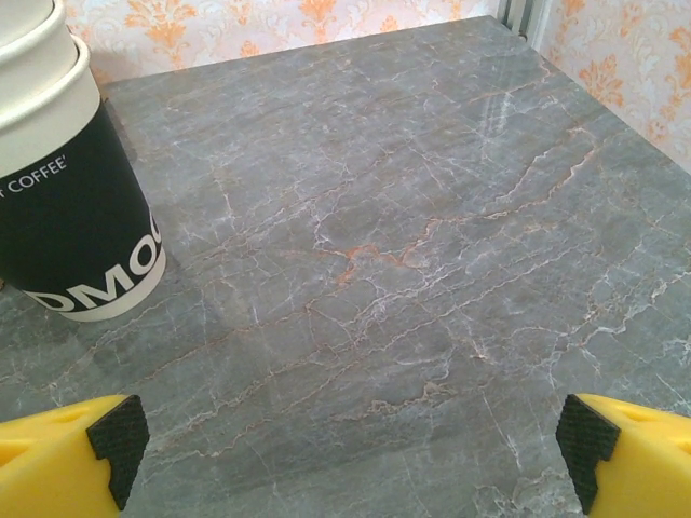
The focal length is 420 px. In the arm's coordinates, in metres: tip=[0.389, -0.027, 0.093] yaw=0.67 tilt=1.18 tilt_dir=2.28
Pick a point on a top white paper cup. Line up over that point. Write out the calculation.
Top white paper cup: pixel (41, 56)
Spot straight below the gripper: (370, 495)
Gap right in the picture ≈ -0.092 m
Gap up in the picture ≈ 0.097 m
Picture right, in the arm's axes = (cos(yaw), sin(yaw)) = (cos(0.67), sin(0.67)) = (0.784, 0.621)
Picture up, in the arm's axes = (-sin(yaw), cos(yaw)) = (-0.621, 0.784)
Move = gap right · picture right + gap up · picture up = -0.092 · (0.784, 0.621) + 0.097 · (-0.621, 0.784) = (-0.132, 0.019) m
Target = tip + move = (0.389, -0.027) + (-0.132, 0.019) = (0.257, -0.008) m
Distance to move = √((-0.132)² + 0.019²) = 0.133 m
Lined up to begin with (within 0.02 m)? 0.133 ≥ 0.02, so no
